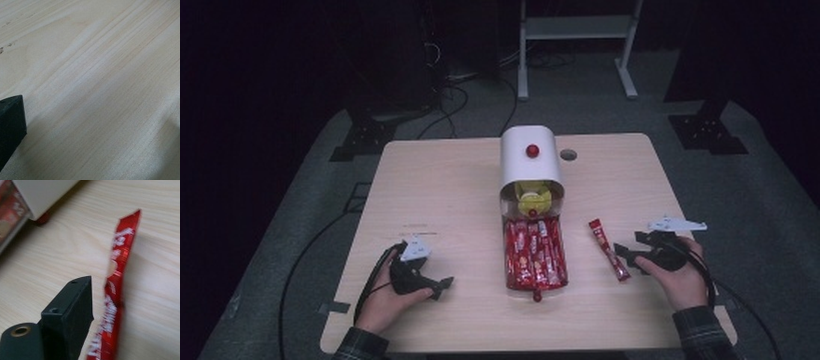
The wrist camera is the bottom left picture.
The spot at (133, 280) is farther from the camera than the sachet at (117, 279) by 36 mm.
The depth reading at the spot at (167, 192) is 213 mm.
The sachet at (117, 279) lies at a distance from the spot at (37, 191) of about 121 mm.
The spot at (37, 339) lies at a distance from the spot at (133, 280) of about 108 mm.
